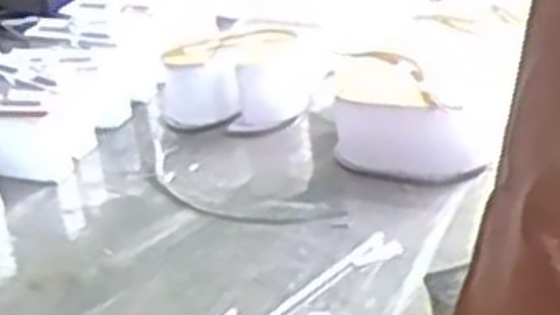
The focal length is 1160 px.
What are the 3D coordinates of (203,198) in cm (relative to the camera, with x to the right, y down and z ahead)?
(-4.3, 2.3, 64.3)

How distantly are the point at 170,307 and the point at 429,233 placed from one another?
0.442ft

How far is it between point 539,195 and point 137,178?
16.18 inches

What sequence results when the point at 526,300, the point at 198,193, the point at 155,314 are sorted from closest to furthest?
the point at 526,300, the point at 155,314, the point at 198,193

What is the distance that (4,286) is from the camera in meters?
0.60

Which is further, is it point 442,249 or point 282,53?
point 282,53

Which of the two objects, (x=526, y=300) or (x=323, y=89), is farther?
(x=323, y=89)

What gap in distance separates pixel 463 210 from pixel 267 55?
17.1 centimetres

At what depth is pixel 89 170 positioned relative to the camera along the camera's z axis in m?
0.70

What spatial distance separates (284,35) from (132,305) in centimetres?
22.8

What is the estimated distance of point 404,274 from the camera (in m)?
0.56

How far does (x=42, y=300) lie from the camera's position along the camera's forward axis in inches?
22.51

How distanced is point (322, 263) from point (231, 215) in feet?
0.24

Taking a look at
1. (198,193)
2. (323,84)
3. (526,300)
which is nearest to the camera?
(526,300)

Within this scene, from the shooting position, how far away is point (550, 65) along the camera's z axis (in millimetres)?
326

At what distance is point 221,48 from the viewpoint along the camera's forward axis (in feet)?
2.33

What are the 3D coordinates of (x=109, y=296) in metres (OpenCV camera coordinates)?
(-0.084, 0.068, 0.567)

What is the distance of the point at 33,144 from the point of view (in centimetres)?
67.5

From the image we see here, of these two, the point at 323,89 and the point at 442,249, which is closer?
the point at 442,249

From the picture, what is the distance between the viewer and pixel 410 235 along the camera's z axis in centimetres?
58.4

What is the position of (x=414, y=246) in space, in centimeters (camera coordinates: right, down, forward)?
(6.6, 4.4, 57.7)

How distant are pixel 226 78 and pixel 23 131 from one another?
127mm

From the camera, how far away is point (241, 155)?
2.295 ft
